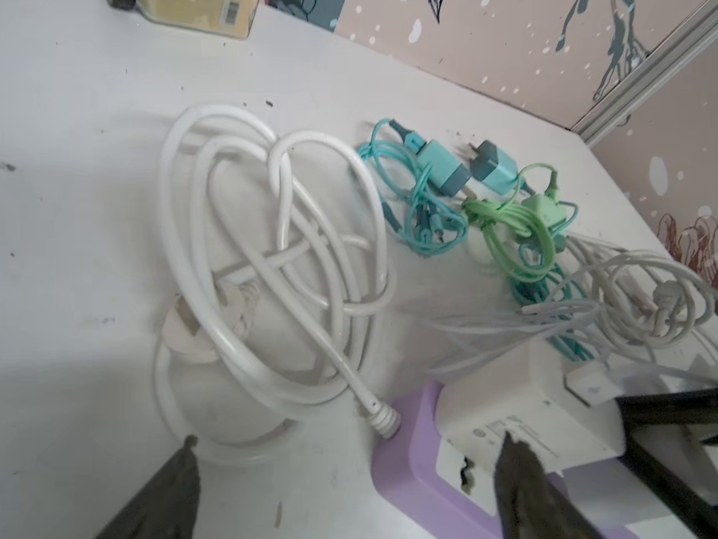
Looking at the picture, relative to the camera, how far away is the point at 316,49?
387 mm

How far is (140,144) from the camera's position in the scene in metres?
0.216

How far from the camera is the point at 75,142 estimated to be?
0.642 feet

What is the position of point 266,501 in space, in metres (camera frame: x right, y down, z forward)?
(-0.039, 0.089, 0.162)

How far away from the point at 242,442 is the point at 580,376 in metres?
0.139

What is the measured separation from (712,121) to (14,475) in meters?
0.887

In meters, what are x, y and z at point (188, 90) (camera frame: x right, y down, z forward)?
(-0.121, -0.119, 0.260)

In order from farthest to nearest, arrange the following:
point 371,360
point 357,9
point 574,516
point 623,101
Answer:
point 623,101, point 357,9, point 371,360, point 574,516

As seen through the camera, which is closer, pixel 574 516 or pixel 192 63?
pixel 574 516

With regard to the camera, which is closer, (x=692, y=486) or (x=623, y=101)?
(x=692, y=486)

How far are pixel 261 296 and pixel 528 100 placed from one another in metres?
0.658

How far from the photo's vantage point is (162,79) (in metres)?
0.253

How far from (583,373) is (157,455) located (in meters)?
0.167

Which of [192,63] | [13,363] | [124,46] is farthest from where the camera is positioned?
[192,63]

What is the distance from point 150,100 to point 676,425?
0.314 meters

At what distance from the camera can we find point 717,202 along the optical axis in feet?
2.027

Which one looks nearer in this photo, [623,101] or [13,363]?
[13,363]

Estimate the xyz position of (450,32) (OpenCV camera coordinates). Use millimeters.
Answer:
(129, -314, 528)

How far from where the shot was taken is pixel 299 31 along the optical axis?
15.31 inches

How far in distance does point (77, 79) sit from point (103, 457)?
0.200 m

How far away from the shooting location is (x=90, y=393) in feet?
0.487

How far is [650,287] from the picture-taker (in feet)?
1.640

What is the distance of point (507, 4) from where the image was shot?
522 mm
